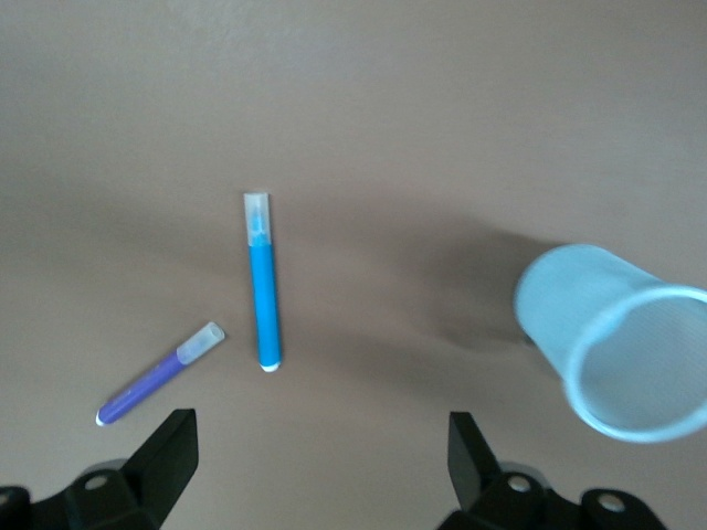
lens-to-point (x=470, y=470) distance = 120 millimetres
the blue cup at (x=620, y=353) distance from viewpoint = 284 millimetres
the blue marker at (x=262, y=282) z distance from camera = 298 millimetres
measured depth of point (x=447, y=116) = 272 millimetres
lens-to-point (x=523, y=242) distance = 294 millimetres
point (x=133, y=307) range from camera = 318 millimetres
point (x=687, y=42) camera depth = 256 millimetres
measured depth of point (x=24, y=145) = 284 millimetres
